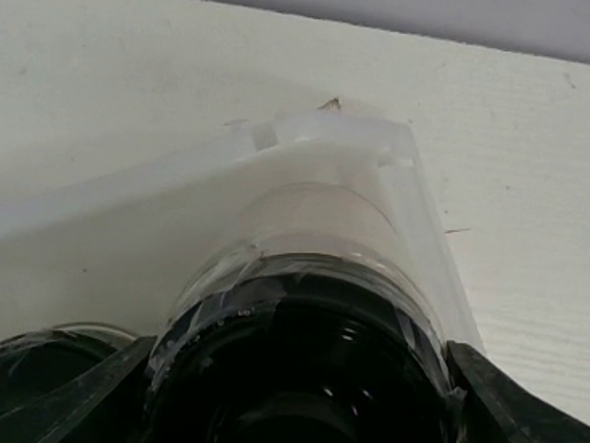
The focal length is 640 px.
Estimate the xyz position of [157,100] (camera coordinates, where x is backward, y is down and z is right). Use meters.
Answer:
(-0.278, -0.051, -0.058)

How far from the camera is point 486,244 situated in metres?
0.264

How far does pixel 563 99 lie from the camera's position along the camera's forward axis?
273 mm

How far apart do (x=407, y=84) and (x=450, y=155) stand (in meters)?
0.036

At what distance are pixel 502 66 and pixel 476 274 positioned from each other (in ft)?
0.298

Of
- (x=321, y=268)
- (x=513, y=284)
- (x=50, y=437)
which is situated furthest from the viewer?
(x=513, y=284)

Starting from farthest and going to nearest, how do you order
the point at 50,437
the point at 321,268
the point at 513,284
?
the point at 513,284
the point at 321,268
the point at 50,437

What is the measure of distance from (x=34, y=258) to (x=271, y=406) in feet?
0.657

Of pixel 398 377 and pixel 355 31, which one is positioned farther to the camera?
pixel 355 31

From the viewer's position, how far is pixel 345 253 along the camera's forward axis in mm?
130

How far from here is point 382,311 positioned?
11.0 cm

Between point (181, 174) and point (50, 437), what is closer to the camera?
point (50, 437)

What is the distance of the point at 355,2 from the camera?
0.275 m

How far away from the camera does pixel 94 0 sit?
11.27 inches

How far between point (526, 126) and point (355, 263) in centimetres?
17.7

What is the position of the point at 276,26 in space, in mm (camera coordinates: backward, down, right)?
(-282, -83, -7)

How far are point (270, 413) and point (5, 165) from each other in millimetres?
221

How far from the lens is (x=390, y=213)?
0.866ft

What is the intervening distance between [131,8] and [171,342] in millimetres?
211

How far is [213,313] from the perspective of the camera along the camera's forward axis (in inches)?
4.36

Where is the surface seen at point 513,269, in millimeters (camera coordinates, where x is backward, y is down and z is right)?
(-262, 20, 92)

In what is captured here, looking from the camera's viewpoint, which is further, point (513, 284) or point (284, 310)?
point (513, 284)

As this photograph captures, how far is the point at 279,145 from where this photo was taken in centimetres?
27.2
